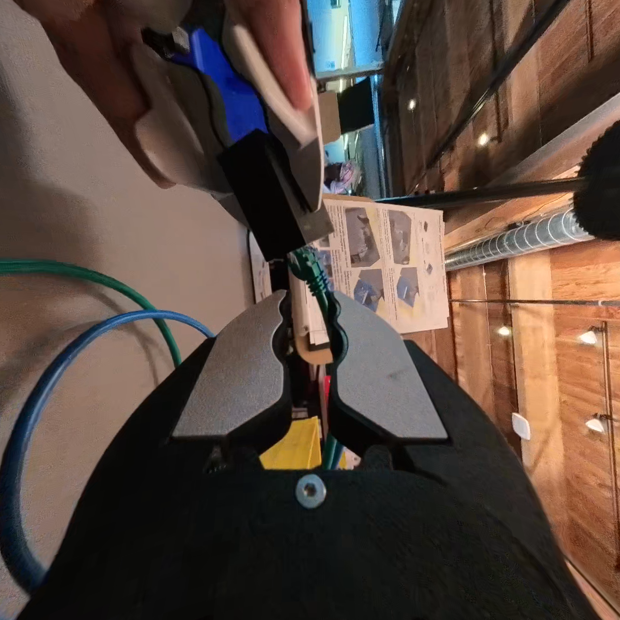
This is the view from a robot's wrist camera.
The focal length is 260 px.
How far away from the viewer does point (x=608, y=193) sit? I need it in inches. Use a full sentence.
The camera is separated from point (x=608, y=193) by 35.6 inches.

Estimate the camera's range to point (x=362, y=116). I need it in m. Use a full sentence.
Relative to the camera, point (x=362, y=116) sits at a depth of 1.711 metres.

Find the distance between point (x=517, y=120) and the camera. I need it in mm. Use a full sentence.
From the lens, point (x=517, y=120) is about 2976 millimetres away.

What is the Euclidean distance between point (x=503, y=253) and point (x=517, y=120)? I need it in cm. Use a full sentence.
The distance separating point (x=503, y=253) and point (x=517, y=120) is roughly 165.6 centimetres.

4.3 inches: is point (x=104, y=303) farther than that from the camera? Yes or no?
yes

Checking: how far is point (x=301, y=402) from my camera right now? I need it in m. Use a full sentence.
Point (x=301, y=402) has a depth from the camera of 2.364 metres.

